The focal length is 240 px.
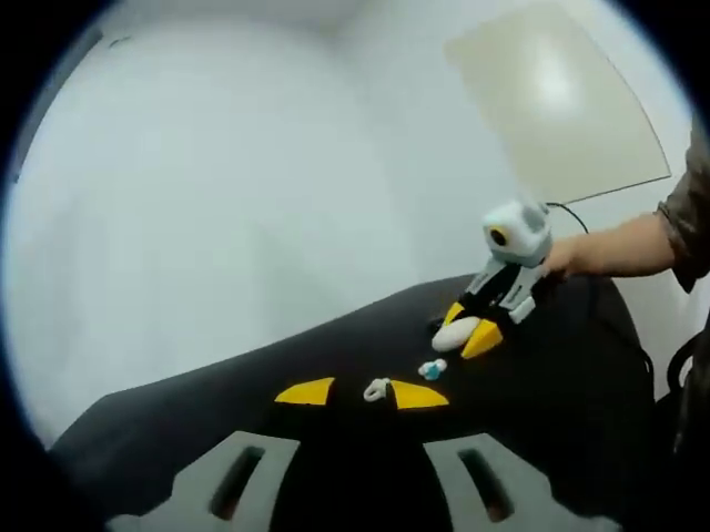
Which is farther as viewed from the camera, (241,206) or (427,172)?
(427,172)

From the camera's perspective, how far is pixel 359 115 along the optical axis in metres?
0.898

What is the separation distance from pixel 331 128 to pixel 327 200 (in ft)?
1.094

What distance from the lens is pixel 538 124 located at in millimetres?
438

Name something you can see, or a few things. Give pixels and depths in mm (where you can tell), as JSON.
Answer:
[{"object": "cable", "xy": [572, 210]}, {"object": "white earphone", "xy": [375, 388], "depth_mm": 195}, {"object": "blue-marked earphone", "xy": [432, 368], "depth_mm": 200}, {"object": "case", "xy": [459, 329], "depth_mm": 232}]

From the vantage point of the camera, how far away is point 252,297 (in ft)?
1.862

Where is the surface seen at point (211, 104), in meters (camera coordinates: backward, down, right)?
(-0.519, -0.574, -0.515)

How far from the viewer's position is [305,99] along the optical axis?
2.437ft

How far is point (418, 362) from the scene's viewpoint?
0.792ft

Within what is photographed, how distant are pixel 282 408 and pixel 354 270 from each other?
69.4 centimetres

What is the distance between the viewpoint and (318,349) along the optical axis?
1.329ft

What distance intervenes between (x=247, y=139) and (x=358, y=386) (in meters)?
0.757

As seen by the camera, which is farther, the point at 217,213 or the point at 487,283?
the point at 217,213

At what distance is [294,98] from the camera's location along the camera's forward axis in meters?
0.713

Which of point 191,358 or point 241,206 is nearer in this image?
point 191,358

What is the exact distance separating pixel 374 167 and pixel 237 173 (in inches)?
21.23

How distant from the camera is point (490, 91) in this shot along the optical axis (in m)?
0.502

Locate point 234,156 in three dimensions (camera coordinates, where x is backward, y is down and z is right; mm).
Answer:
(-573, -352, -387)
